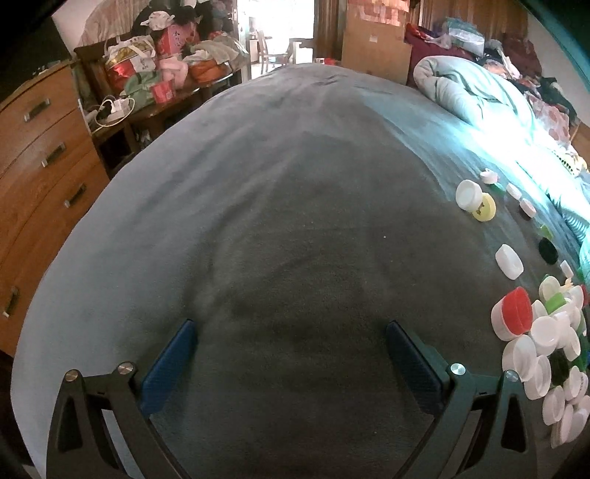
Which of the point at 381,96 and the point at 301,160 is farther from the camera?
the point at 381,96

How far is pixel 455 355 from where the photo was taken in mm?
95

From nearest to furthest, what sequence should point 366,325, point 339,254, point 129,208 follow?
point 366,325
point 339,254
point 129,208

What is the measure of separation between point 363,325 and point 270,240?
0.244 feet

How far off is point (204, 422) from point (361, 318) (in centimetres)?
9.4

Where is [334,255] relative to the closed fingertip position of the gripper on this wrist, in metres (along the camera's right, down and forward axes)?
(0.026, -0.034, 0.005)

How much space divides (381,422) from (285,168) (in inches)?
7.77

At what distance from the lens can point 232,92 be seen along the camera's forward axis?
0.360 m

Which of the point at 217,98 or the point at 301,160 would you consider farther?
the point at 217,98

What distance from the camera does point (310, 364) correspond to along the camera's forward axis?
9.6cm

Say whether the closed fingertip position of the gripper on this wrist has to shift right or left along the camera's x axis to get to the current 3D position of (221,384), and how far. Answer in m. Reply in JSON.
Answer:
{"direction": "left", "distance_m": 0.032}

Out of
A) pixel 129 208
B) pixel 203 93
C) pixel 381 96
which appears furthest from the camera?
pixel 203 93

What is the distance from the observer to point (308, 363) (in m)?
0.097

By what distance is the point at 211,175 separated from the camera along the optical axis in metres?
0.183

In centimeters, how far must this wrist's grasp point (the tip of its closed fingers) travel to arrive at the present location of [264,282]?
2.5

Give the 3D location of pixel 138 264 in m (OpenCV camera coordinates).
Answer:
(-0.101, 0.006, 0.126)

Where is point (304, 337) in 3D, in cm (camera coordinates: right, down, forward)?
(0.6, 4.0, 10.5)

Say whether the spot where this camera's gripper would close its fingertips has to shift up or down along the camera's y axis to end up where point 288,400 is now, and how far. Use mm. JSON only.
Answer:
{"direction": "down", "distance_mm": 30}

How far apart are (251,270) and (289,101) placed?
1.134 ft

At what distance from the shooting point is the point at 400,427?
0.074 meters

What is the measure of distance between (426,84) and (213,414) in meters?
0.983

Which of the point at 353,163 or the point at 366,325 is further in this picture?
the point at 353,163

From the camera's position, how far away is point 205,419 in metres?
0.077

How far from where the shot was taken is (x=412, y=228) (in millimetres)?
155

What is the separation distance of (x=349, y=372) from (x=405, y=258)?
0.274 feet

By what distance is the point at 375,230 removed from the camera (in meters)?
0.151

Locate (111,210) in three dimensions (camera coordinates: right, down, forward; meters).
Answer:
(-0.164, -0.040, 0.156)
